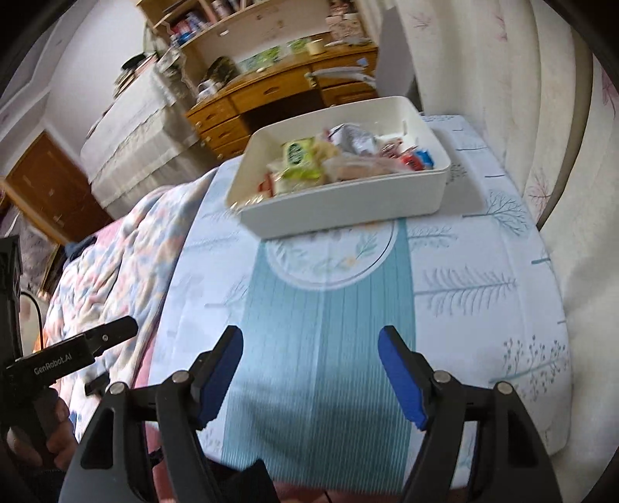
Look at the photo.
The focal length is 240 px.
Give me the depth of the pale blue cloth at pixel [483, 293].
Answer:
8.8 in
how far away is the white rectangular bin at pixel [340, 204] from the camera in this shot
Answer:
11.4 in
From the camera's point of view, which is nearer: the floral blanket at pixel [115, 263] or the green packet at pixel [300, 157]?
Answer:
the green packet
I need to know which of the point at [148, 342] and the point at [303, 96] is farther from the camera.
Answer:
the point at [303, 96]
is the point at [238, 117] further away than 70 in from cam
Answer:
no
i need the depth for the point at [329, 91]
Answer:
38.5 in
Less than 20 in from the camera: is that where the point at [420, 181] is?
Answer:
yes
